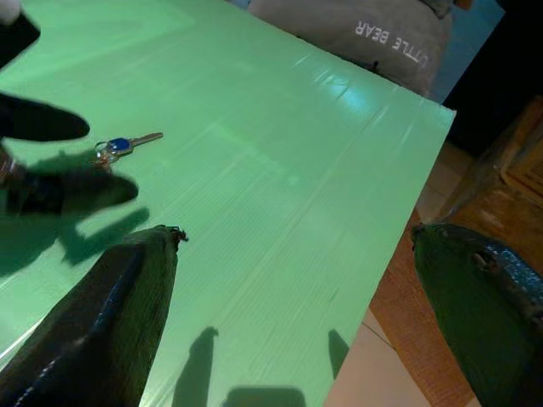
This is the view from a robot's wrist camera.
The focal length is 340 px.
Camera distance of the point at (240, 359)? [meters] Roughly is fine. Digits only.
0.20
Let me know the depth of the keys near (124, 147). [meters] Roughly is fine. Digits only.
0.28
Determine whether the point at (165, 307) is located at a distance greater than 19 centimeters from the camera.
no
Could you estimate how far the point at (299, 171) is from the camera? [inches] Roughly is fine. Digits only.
12
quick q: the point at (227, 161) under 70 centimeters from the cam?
yes
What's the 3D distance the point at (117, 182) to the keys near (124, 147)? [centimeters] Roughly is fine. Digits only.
6
